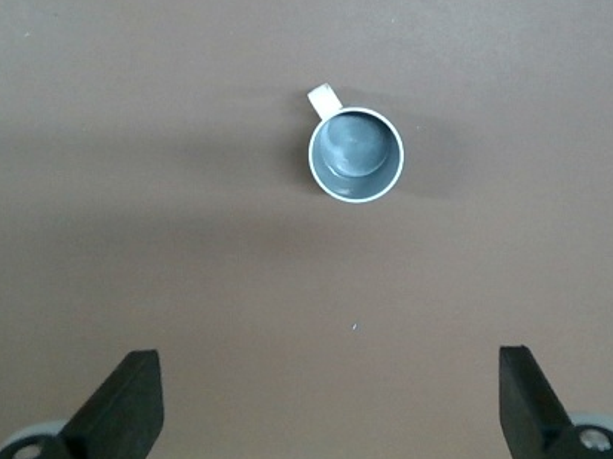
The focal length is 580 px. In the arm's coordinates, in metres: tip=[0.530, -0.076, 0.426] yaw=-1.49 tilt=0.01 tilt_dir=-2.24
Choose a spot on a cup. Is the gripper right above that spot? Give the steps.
Cup: at (355, 153)
Where the gripper would land: (351, 153)
Error right in the image: about 0.004 m
Error up in the image: about 0.001 m
Image right, in the arm's axes = (cos(yaw), sin(yaw)) = (cos(-1.49), sin(-1.49)) = (0.081, -0.997)
Image up, in the arm's axes = (-sin(yaw), cos(yaw)) = (0.997, 0.081)
Move = error right * image right + error up * image up = 0.004 * (0.081, -0.997) + 0.001 * (0.997, 0.081) = (0.001, -0.004) m
New position = tip + move = (0.530, -0.076) + (0.001, -0.004) = (0.531, -0.080) m
Distance to move = sqrt(0.001^2 + (-0.004)^2) = 0.004 m
Lined up (within 0.02 m)? 0.004 < 0.02, so yes
